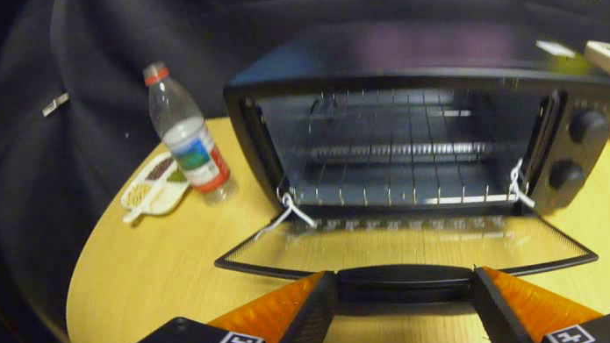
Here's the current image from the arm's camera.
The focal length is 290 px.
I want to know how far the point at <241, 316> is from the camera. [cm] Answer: 10.6 cm.
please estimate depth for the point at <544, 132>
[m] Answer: 0.175 m.
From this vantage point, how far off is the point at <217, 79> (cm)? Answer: 62.4 cm.
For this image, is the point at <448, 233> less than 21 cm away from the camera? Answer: No.
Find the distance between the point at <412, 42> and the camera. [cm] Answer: 22.7 cm.
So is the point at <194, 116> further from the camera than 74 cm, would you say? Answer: No.
